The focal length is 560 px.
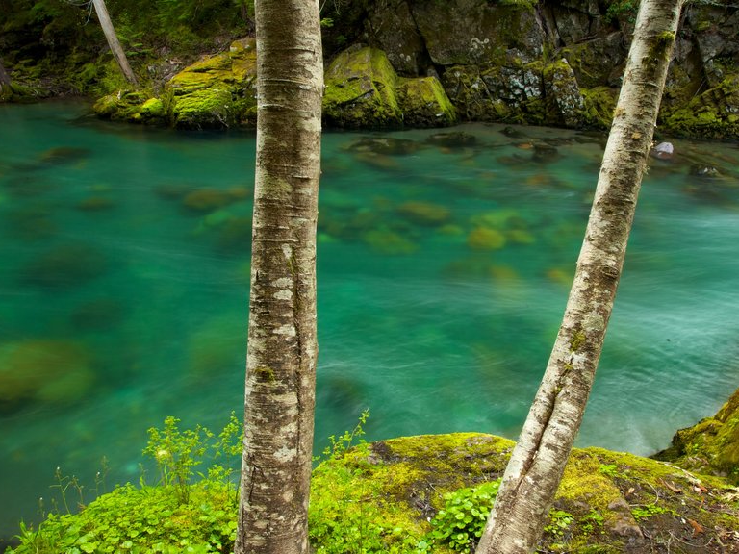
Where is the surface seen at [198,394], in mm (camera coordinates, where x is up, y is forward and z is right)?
(-1422, 6881, -2049)

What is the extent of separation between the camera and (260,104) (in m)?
2.10

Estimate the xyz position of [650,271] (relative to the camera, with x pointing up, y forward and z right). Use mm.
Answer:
(101, 10392, 5398)

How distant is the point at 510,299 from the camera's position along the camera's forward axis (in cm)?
930

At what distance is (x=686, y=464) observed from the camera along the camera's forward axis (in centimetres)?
449

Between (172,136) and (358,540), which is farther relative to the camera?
(172,136)

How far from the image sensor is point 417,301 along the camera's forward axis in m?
9.34

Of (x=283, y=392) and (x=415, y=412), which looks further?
(x=415, y=412)

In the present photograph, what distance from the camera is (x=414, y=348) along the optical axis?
797 cm

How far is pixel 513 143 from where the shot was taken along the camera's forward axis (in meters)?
17.9

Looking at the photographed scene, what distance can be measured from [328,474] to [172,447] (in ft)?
3.51

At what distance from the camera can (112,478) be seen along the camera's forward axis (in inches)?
217

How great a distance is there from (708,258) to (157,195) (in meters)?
12.2

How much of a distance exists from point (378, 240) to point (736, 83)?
50.3ft

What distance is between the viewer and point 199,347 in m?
7.90

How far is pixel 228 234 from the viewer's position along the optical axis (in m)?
11.7

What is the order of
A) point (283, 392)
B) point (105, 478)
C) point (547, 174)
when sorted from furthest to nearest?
point (547, 174) > point (105, 478) > point (283, 392)

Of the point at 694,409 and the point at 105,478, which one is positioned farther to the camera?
the point at 694,409

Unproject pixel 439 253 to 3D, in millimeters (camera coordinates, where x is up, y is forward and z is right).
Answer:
(469, 11043, 1397)

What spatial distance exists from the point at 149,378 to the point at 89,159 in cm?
1053

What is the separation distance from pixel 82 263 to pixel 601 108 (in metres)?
17.6

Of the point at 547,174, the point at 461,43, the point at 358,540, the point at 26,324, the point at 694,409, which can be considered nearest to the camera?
the point at 358,540

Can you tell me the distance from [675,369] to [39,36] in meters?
29.1
